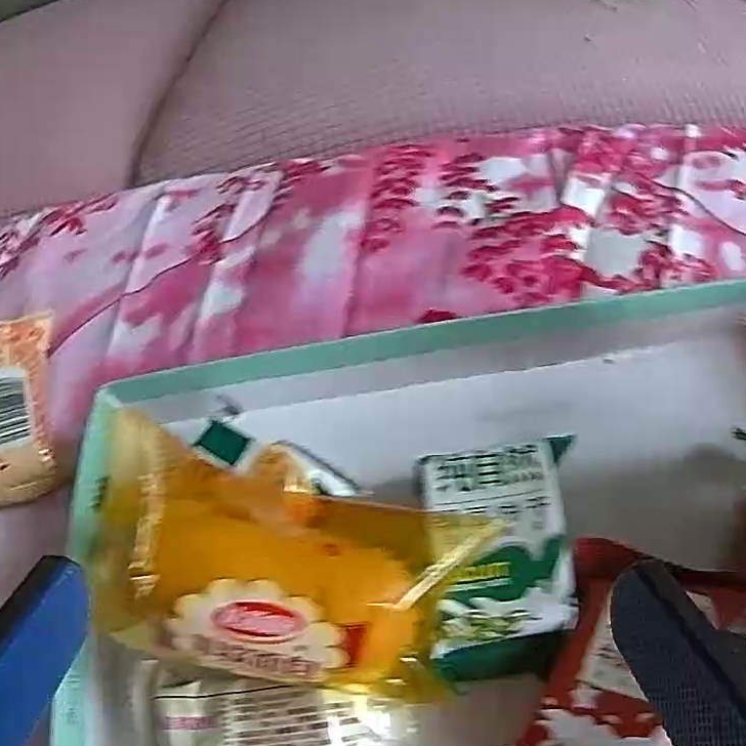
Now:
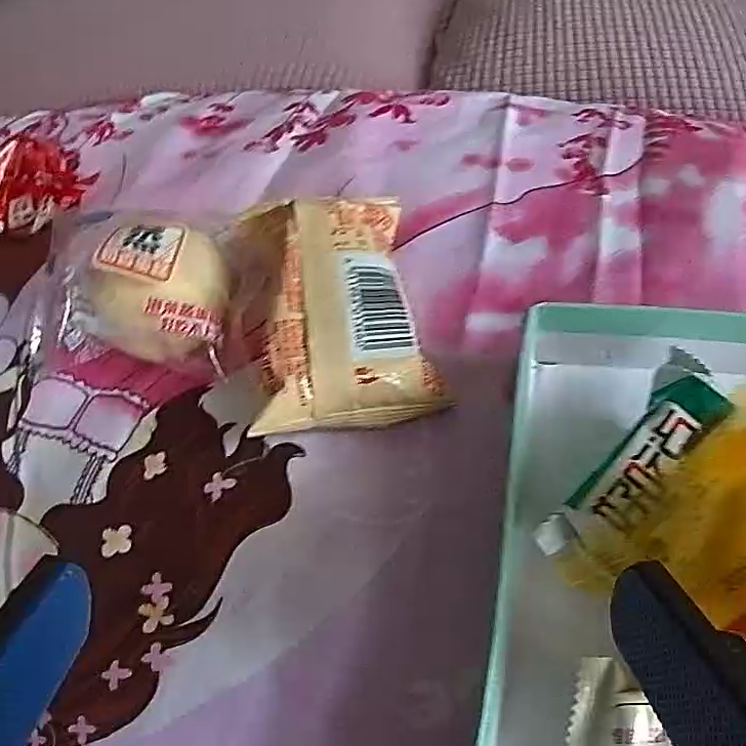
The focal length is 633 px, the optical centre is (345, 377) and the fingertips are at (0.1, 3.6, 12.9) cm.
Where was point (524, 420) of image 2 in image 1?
[85, 485]
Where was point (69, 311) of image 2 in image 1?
out of view
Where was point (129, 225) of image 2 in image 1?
out of view
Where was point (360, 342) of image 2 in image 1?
out of view
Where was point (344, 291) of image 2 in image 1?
out of view
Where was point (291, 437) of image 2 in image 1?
out of view
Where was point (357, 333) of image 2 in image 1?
out of view
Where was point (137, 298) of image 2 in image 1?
out of view
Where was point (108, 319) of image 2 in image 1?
out of view
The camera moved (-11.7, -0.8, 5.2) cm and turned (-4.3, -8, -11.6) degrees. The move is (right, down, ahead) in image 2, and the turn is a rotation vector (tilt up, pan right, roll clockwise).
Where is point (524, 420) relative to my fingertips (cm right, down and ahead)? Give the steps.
In image 1: (85, 485)
Lens distortion: too large to triangulate
Estimated depth ≈ 17.4 cm
Right of the camera ≈ 5.1 cm
Down from the camera ≈ 1.2 cm
From the fingertips = (right, down, depth) − fingertips = (5.1, 1.2, 17.4) − (0.1, 3.6, 12.9) = (5.0, -2.4, 4.5) cm
Between the fingers? no
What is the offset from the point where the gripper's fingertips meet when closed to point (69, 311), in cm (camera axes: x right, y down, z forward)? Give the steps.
In image 1: out of view, so can't triangulate
Estimated depth ≈ 22.4 cm
Right of the camera ≈ -10.5 cm
Down from the camera ≈ -2.5 cm
From the fingertips = (right, down, depth) − fingertips = (-10.5, -2.5, 22.4) − (0.1, 3.6, 12.9) = (-10.6, -6.1, 9.5) cm
Between the fingers? no
